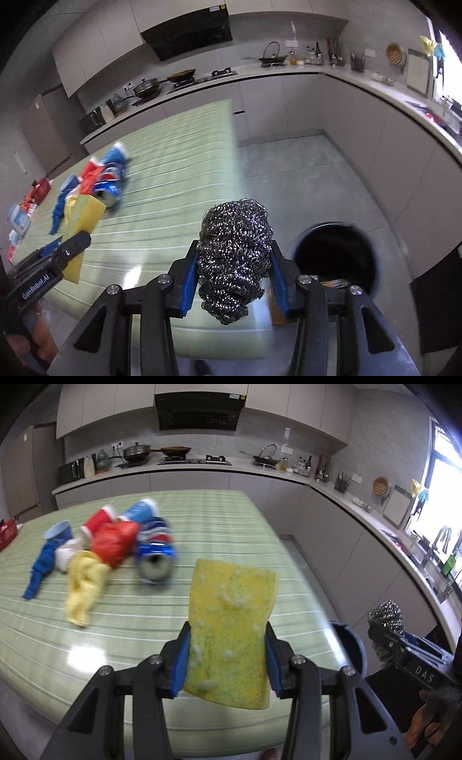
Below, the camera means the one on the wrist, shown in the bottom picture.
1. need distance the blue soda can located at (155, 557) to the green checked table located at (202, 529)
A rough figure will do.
18 centimeters or so.
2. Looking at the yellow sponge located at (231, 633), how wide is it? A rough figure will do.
Around 5 centimeters across.
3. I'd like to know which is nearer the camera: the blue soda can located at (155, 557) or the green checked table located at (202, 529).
I'd say the blue soda can.
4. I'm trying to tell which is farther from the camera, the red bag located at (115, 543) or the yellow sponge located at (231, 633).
The red bag.
